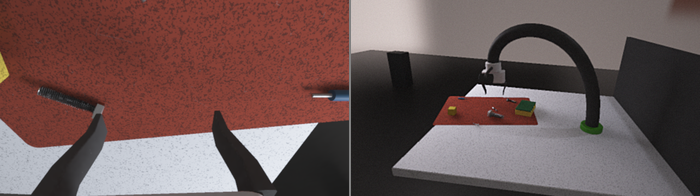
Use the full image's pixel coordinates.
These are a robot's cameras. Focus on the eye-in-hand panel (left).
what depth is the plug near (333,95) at 18.0 centimetres.
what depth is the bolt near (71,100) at 18.7 centimetres.
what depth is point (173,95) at 19.3 centimetres.
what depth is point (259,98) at 19.3 centimetres.
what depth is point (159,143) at 24.4 centimetres.
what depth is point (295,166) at 163.1 centimetres.
